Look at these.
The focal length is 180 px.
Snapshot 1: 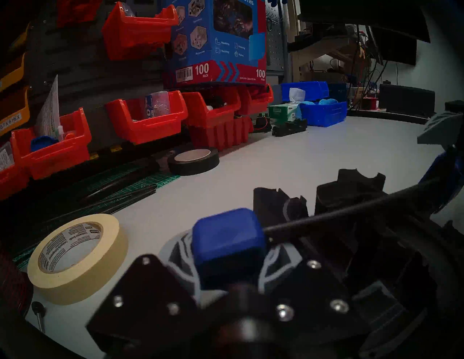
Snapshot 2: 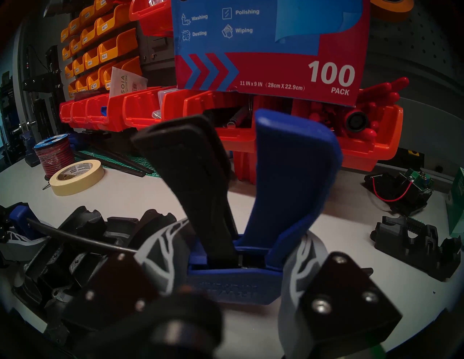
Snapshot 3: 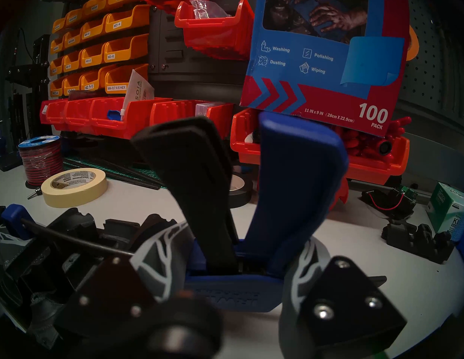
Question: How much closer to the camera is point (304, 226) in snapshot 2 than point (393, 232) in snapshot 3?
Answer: 0.156 metres.

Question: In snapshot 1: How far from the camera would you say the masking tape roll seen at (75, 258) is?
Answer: Roughly 0.165 metres.

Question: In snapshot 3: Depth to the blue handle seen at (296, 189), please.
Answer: Roughly 0.070 metres.

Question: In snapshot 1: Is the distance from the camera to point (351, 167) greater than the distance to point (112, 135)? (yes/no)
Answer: No.

